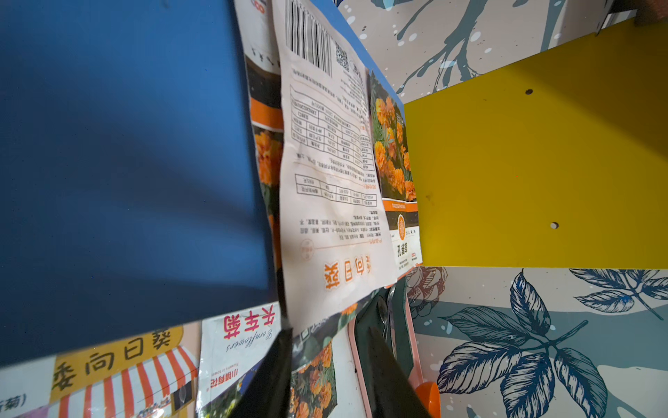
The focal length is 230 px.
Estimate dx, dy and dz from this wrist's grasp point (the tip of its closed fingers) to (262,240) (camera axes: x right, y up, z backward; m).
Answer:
(-0.029, 0.036, -0.005)

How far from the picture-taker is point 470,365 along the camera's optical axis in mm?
582

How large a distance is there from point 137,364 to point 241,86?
19.9 cm

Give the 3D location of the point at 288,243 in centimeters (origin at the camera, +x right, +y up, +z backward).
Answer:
(-1.8, -1.6, -10.2)

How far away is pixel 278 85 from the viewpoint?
0.377 feet

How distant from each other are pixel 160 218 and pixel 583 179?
0.312m

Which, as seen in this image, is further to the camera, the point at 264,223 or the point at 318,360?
the point at 318,360

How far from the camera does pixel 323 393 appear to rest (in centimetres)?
32.1

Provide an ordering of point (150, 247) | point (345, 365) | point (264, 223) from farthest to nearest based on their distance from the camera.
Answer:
point (345, 365)
point (264, 223)
point (150, 247)

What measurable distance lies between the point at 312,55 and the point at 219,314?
13.3cm

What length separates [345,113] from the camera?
160 millimetres

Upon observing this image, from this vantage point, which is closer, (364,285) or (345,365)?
(364,285)

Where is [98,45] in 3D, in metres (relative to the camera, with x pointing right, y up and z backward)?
(-0.063, 0.041, -0.064)

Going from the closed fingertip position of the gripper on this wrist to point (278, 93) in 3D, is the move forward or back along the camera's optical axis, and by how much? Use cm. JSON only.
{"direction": "forward", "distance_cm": 2.0}

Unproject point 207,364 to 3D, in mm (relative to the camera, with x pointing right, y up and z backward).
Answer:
(-107, -132, -206)

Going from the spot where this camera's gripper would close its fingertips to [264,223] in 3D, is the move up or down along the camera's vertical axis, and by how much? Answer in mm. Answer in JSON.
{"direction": "up", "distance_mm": 43}

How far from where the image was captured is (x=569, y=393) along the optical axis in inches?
18.88

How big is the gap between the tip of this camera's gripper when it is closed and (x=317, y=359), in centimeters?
27.5

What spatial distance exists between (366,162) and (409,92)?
447 mm

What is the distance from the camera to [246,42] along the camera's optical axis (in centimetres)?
9.8

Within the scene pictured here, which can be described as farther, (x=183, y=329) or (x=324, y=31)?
(x=183, y=329)

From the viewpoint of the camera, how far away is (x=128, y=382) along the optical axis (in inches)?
6.47

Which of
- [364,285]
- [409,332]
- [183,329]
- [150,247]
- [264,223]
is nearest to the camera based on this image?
[150,247]

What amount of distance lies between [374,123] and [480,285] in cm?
57.0

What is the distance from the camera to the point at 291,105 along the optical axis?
117mm

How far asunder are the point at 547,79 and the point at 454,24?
0.231 meters

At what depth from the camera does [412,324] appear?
2.204 ft
